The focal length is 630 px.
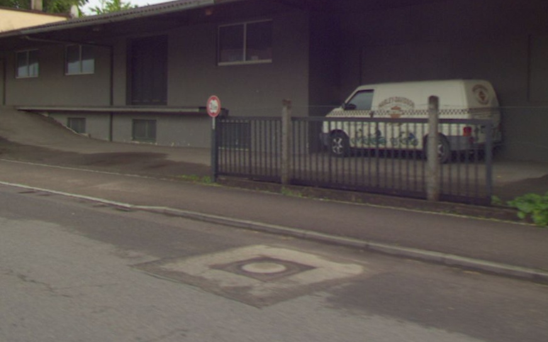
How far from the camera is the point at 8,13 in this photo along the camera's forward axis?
137 ft

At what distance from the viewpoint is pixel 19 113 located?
29136 millimetres

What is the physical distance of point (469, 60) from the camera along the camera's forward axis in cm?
1568

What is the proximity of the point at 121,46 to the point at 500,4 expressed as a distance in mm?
14724

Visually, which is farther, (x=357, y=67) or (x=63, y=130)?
(x=63, y=130)

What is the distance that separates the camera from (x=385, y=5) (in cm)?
1720

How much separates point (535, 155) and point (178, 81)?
1215cm

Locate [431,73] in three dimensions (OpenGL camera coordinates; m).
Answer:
(4.21, 2.53, -16.51)

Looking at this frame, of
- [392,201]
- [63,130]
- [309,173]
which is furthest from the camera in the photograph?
[63,130]

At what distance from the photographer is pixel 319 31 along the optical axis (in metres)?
17.8

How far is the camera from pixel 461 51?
15.8 m

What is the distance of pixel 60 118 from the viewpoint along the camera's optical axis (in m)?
27.7

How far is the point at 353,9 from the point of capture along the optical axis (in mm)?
18050

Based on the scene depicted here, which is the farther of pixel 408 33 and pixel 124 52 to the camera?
pixel 124 52

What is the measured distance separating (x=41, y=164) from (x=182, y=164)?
17.0 ft

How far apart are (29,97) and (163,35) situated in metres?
10.9

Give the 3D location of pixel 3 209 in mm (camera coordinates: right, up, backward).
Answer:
(-4718, -619, -11258)

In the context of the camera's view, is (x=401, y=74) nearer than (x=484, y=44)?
No

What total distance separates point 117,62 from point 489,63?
48.3 feet

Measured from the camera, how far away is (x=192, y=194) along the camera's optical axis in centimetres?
1211

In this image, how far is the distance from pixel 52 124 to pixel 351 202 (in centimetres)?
2108

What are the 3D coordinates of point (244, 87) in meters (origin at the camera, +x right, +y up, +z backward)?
(-0.92, 2.53, -19.39)

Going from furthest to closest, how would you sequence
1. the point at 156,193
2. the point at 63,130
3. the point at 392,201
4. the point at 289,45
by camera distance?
the point at 63,130 > the point at 289,45 > the point at 156,193 > the point at 392,201
